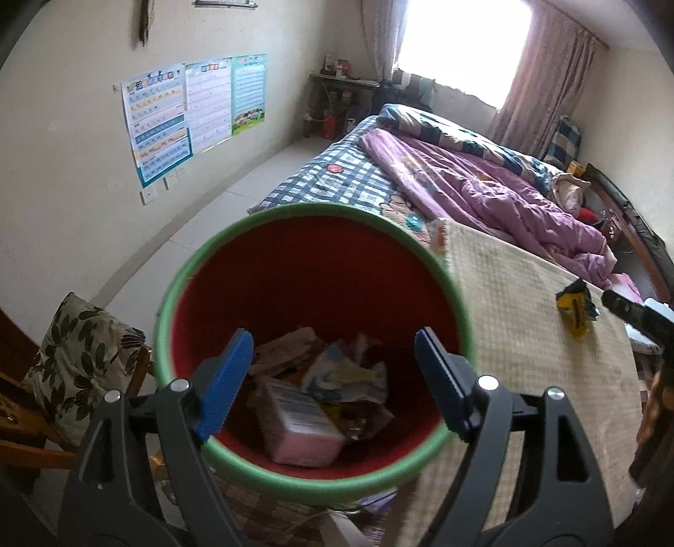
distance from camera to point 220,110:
1318mm
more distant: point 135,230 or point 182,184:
point 182,184
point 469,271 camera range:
307mm
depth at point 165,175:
1150mm
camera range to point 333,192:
981mm
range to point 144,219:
1114mm
